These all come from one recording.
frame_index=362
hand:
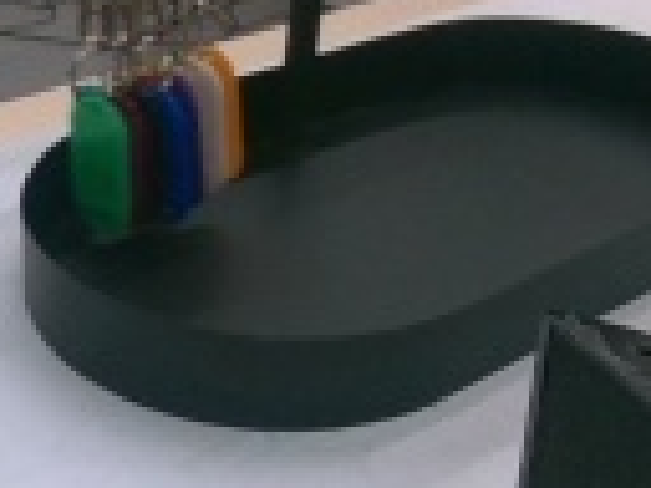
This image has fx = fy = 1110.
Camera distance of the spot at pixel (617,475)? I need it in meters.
0.098 m

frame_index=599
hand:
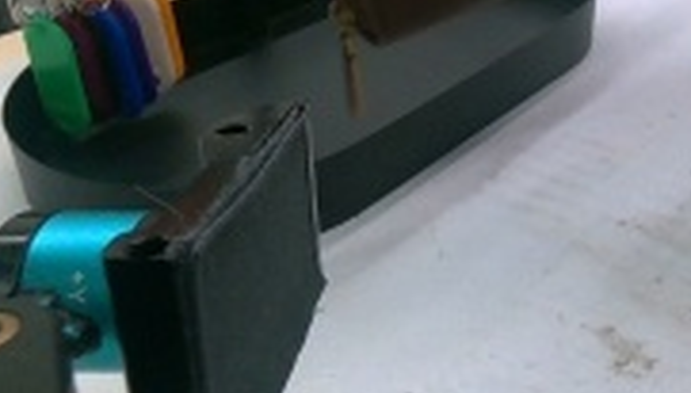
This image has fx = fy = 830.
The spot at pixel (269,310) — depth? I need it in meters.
0.092 m

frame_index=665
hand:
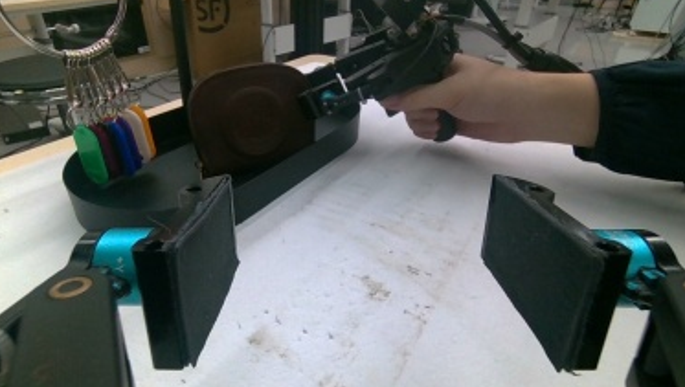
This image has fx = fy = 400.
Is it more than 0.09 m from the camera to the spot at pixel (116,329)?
no

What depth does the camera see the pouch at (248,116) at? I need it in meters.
0.316 m

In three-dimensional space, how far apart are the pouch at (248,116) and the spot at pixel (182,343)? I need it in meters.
0.261 m

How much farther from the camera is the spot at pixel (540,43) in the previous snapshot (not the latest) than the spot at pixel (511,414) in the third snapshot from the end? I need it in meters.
0.047 m

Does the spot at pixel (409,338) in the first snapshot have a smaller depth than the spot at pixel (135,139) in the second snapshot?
yes

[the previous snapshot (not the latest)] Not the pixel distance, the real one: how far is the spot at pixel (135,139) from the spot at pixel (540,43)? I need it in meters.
0.175 m

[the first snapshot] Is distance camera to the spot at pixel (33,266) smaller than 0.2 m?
no

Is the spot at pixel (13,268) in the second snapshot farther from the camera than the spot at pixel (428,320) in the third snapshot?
no

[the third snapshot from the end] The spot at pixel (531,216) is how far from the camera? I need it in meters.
0.412 m

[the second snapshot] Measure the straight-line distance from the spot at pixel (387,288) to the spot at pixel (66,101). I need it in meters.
0.148 m

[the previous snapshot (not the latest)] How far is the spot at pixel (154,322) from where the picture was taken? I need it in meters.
0.077 m

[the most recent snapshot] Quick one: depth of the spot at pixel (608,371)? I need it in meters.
0.203 m

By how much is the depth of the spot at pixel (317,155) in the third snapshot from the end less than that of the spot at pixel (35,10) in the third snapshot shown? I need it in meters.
0.706 m

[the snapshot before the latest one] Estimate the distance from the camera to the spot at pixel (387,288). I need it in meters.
0.274 m

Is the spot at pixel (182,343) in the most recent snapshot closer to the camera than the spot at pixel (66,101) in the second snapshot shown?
yes

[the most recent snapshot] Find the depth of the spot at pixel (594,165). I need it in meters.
0.395 m

